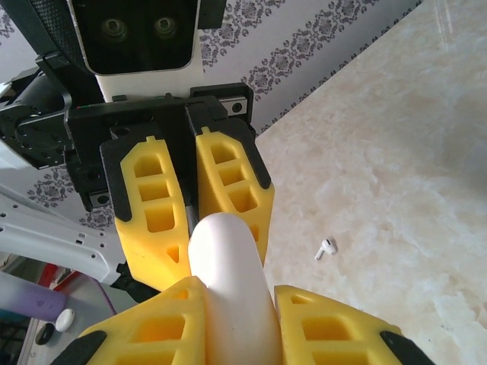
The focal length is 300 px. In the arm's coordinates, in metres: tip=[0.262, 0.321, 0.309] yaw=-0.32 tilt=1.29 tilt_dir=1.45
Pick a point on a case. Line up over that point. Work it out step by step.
Case: pixel (228, 281)
Going straight down, the gripper lands at: (245, 298)
Offset right in the image ≈ 0.005 m (measured in the arm's xy plane; from this camera angle, the point appears left of the landing spot)
Offset up in the image ≈ -0.002 m
Image right, in the arm's axes = (cos(yaw), sin(yaw)) = (cos(-0.32), sin(-0.32)) = (0.949, -0.315)
Image up, in the arm's axes = (-sin(yaw), cos(yaw)) = (0.315, 0.949)
Move = offset right × image right + offset up × image up = 0.005 × (0.949, -0.315) + (-0.002) × (0.315, 0.949) = (0.004, -0.003) m
New position = tip + move = (0.262, 0.321) + (0.004, -0.003) = (0.266, 0.318) m
Length of the move = √(0.004² + (-0.003)²) = 0.005 m
Lined up before moving (within 0.02 m)? 0.005 < 0.02, so yes
